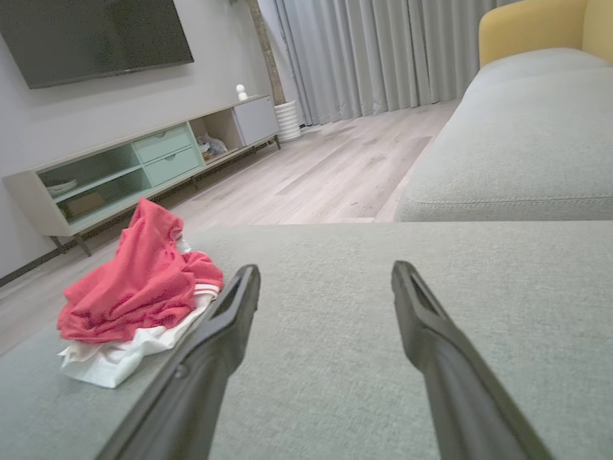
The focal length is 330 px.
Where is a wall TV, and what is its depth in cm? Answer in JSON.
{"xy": [89, 29], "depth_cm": 190.8}
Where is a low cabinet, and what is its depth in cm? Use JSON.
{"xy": [116, 175], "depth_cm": 189.9}
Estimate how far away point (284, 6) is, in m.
3.46
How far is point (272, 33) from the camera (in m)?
3.46
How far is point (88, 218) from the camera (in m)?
1.84
